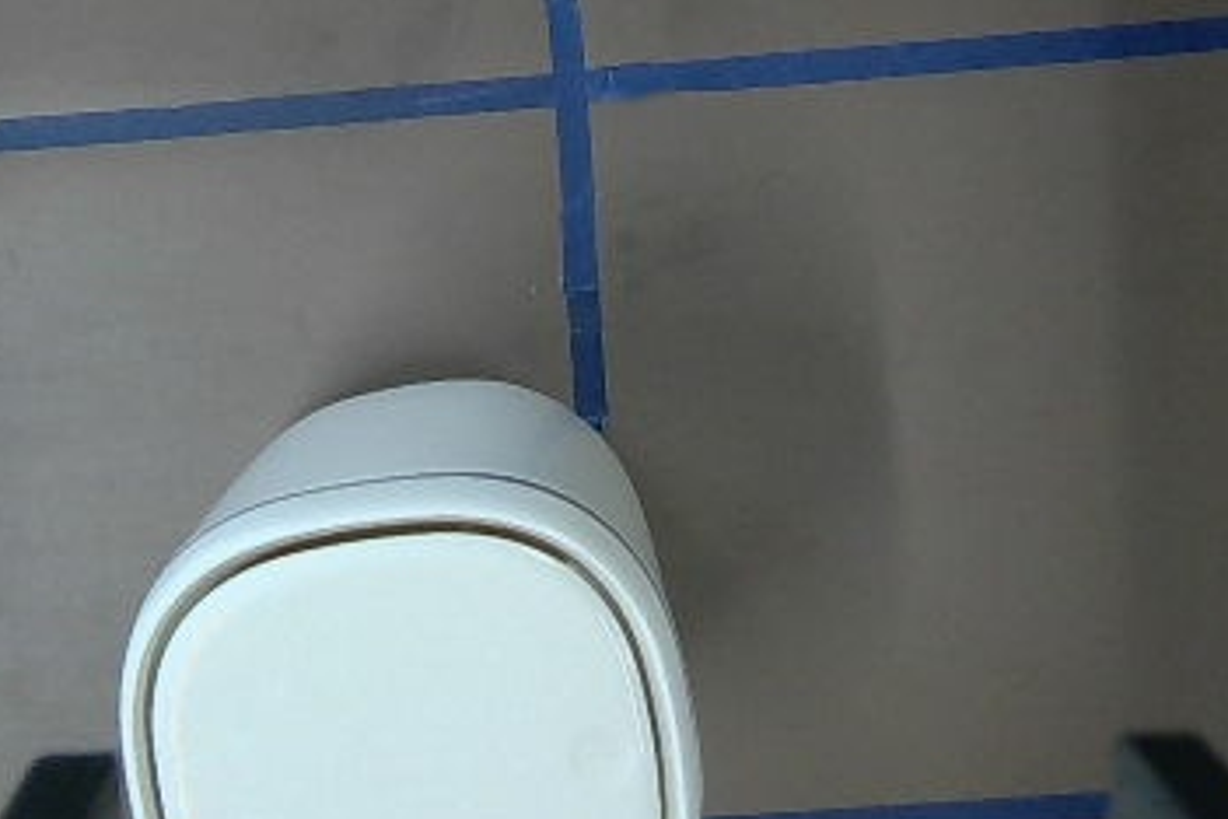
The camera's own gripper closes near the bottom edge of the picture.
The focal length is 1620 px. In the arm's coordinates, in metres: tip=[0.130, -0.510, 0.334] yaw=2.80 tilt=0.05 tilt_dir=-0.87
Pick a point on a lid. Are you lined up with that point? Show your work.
Lid: at (404, 743)
Spot straight below the gripper: (581, 312)
Error right in the image ≈ -0.042 m
Error up in the image ≈ -0.078 m
Image right, in the arm's axes = (cos(yaw), sin(yaw)) = (cos(2.80), sin(2.80)) = (-0.942, 0.335)
Image up, in the arm's axes = (-sin(yaw), cos(yaw)) = (-0.335, -0.942)
Move = error right × image right + error up × image up = -0.042 × (-0.942, 0.335) + (-0.078) × (-0.335, -0.942) = (0.066, 0.059) m
New position = tip + move = (0.130, -0.510) + (0.066, 0.059) = (0.196, -0.451) m
Distance to move = √(0.066² + 0.059²) = 0.089 m
Lined up (within 0.02 m)? 0.089 ≥ 0.02, so no
